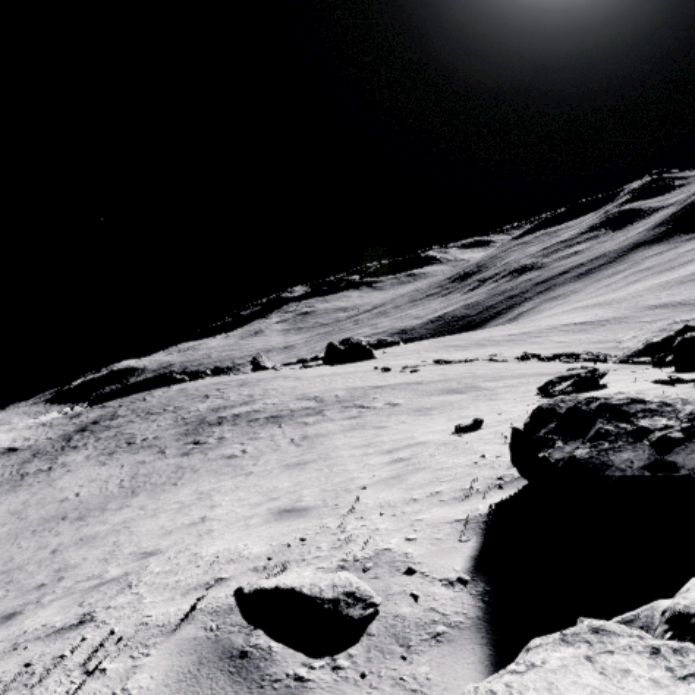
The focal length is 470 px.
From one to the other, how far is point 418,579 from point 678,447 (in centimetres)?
162

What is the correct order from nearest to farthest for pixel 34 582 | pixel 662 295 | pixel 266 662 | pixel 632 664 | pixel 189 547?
pixel 632 664 → pixel 266 662 → pixel 189 547 → pixel 34 582 → pixel 662 295

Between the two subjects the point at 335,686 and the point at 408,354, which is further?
the point at 408,354

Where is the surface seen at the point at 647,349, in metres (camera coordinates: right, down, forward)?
(15.93, 0.22, 25.66)

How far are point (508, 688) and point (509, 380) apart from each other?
18.6 metres

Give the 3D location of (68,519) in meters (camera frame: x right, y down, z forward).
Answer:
(-8.27, 5.14, 13.43)

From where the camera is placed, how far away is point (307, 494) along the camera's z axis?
292 inches

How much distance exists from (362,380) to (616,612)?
2615 centimetres

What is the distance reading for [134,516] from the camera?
1080 centimetres

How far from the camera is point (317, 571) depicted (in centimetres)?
334

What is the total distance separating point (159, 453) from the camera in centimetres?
2044

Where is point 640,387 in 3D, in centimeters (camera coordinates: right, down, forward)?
(576, 83, 949)

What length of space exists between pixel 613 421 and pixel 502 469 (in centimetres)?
199

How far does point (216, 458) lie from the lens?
1617 cm

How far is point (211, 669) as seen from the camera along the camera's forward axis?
2.53 meters

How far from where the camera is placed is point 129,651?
9.55 ft

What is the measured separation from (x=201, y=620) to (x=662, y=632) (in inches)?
110

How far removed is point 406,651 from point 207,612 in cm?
157

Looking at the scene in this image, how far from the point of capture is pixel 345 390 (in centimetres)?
2469

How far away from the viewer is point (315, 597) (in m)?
1.98

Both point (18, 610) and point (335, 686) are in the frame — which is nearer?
point (335, 686)

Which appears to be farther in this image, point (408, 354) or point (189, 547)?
point (408, 354)

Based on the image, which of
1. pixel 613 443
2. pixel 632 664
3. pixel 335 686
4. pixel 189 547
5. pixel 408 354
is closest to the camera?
pixel 632 664
